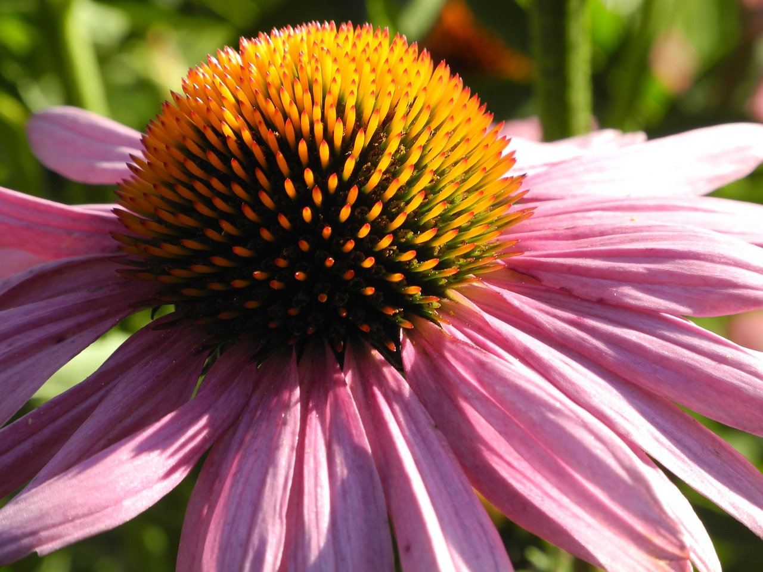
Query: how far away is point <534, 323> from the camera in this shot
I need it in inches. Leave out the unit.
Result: 3.8
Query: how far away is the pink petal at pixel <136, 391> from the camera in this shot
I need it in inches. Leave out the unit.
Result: 3.7
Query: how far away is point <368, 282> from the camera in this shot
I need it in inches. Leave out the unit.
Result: 3.9
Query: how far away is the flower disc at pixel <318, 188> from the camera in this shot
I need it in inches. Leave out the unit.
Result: 3.9
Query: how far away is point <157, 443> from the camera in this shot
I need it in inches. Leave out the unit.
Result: 3.5
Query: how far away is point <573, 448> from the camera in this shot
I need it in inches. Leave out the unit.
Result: 3.3
